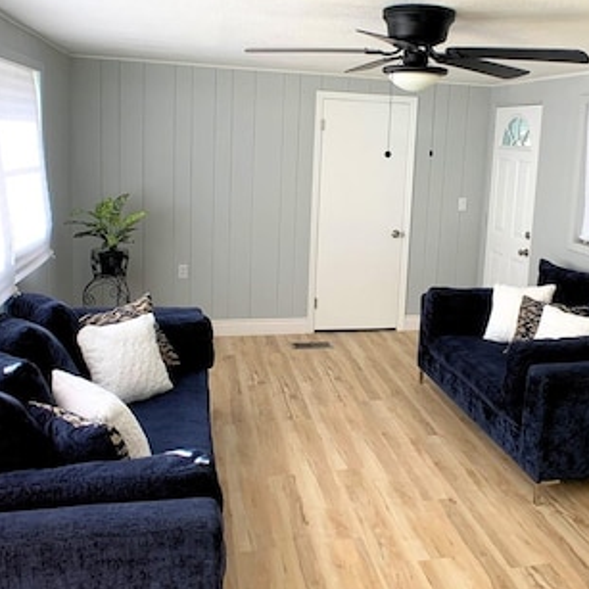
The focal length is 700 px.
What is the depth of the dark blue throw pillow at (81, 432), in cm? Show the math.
Endpoints: (29, 415), (128, 453)
True span ≈ 34.2 cm
Span in pixels = √((128 − 29)² + (453 − 415)²) = 106 px
Distance from the camera = focal length × true span ÷ span in pixels = 700 × 34.2 ÷ 106 = 225.8 cm
